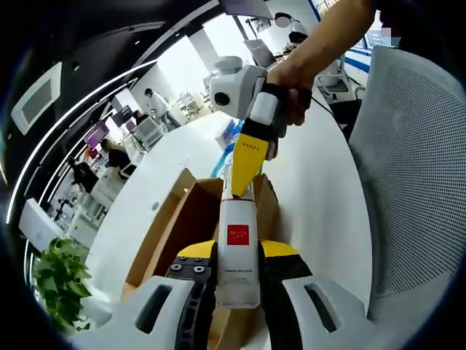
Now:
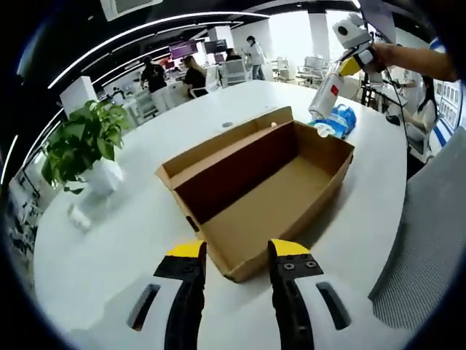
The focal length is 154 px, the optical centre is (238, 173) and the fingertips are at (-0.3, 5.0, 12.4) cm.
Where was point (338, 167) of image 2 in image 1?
[259, 195]
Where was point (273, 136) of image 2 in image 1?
[190, 202]
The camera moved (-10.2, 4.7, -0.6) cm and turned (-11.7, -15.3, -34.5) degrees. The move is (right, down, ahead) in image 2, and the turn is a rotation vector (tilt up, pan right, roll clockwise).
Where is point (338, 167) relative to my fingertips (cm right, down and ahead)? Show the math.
Same point in image 1: (259, 195)
Lens distortion: too large to triangulate
Depth ≈ 27.1 cm
Right of the camera ≈ 21.1 cm
Down from the camera ≈ -1.4 cm
Offset = (right, down, depth) − fingertips = (21.1, -1.4, 27.1) − (-0.3, 5.0, 12.4) = (21.4, -6.4, 14.7) cm
Between the fingers? no
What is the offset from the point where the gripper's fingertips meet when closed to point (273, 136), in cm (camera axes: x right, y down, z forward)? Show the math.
Same point in image 1: (190, 202)
Lens distortion: too large to triangulate
Depth ≈ 29.9 cm
Right of the camera ≈ 7.1 cm
Down from the camera ≈ -7.5 cm
Offset = (right, down, depth) − fingertips = (7.1, -7.5, 29.9) − (-0.3, 5.0, 12.4) = (7.4, -12.5, 17.5) cm
Between the fingers? no
